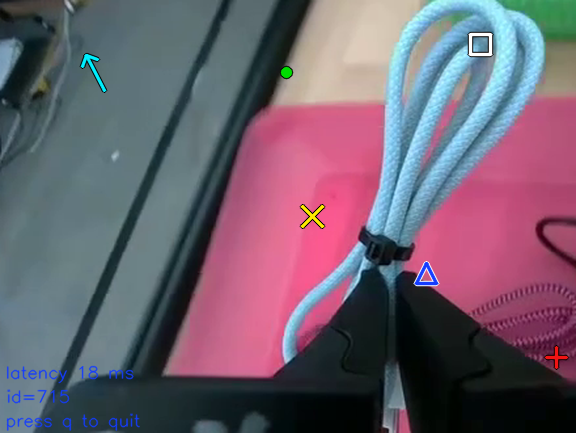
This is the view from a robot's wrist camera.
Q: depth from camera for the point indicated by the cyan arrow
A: Around 2602 millimetres
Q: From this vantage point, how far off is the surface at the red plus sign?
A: Around 187 millimetres
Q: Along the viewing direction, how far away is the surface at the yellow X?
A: Around 288 millimetres
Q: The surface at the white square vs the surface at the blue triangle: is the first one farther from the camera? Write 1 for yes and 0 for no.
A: 0
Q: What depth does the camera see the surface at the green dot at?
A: Around 354 millimetres
